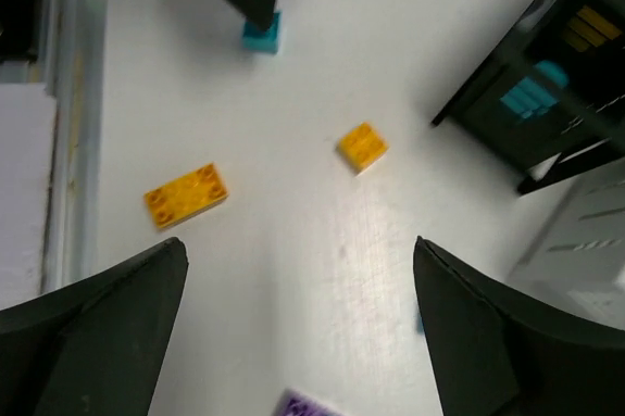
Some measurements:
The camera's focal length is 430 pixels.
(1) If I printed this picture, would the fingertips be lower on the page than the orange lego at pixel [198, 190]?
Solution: yes
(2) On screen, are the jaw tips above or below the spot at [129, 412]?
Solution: above
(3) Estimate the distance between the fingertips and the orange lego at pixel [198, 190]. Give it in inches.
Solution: 8.9 in
